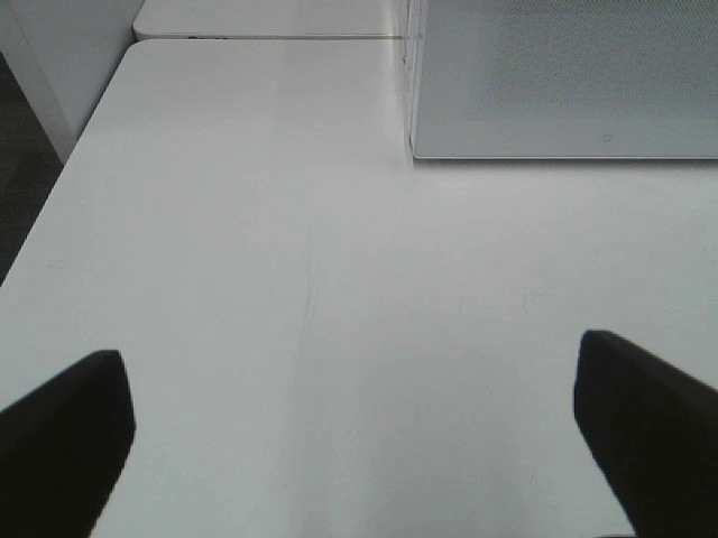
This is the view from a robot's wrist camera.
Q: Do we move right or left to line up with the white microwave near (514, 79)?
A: Right, judging by the image.
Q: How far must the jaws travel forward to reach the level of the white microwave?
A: About 376 mm along the axis.
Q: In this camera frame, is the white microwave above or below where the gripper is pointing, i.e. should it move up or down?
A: Shift up, then it points at the white microwave.
